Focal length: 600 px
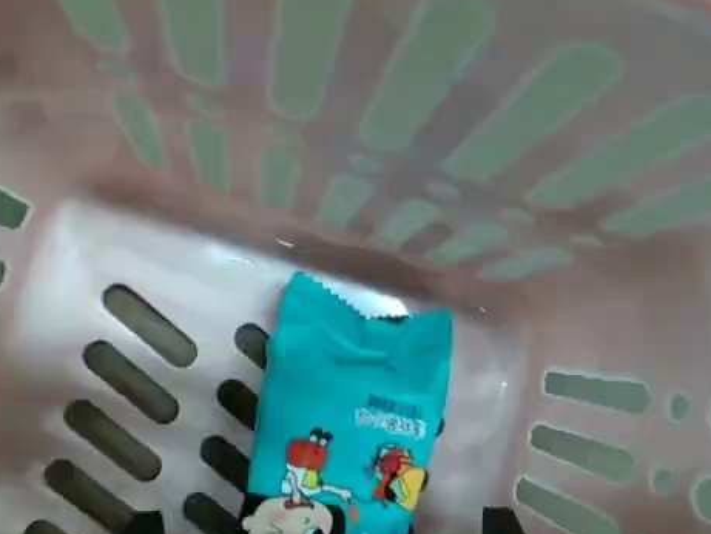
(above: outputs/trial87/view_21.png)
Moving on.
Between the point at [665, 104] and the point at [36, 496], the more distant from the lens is the point at [36, 496].
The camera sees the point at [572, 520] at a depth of 14.2 centimetres.
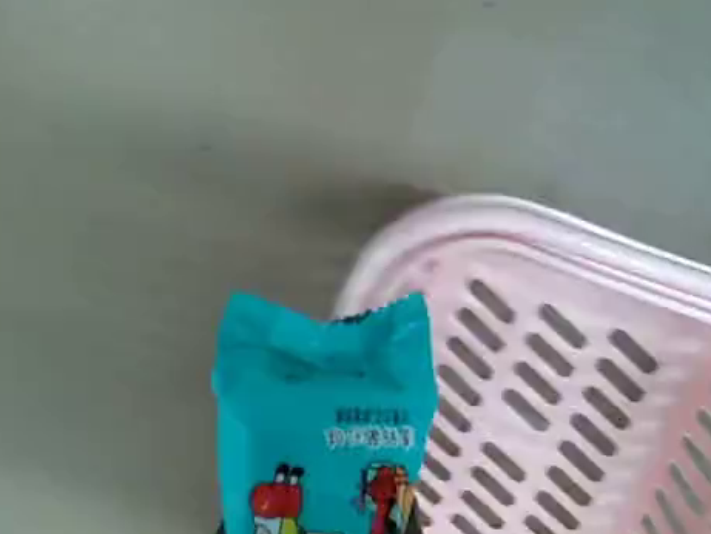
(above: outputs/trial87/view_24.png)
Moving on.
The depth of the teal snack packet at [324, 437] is 11.8 centimetres.
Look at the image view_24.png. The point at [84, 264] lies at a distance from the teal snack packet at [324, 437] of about 32.4 centimetres.
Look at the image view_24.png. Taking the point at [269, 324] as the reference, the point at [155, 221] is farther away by 23.7 centimetres.
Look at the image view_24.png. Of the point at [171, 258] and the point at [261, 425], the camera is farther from the point at [171, 258].
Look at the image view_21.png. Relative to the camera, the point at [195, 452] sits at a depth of 17.9 centimetres.
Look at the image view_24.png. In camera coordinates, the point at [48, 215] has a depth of 38.9 centimetres.
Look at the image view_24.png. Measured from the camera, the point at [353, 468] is 11.6 centimetres away.
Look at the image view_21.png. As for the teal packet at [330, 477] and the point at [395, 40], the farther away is the teal packet at [330, 477].
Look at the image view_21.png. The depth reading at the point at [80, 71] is 11.8 centimetres.
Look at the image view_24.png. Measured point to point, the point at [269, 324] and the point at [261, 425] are 2.6 centimetres apart.
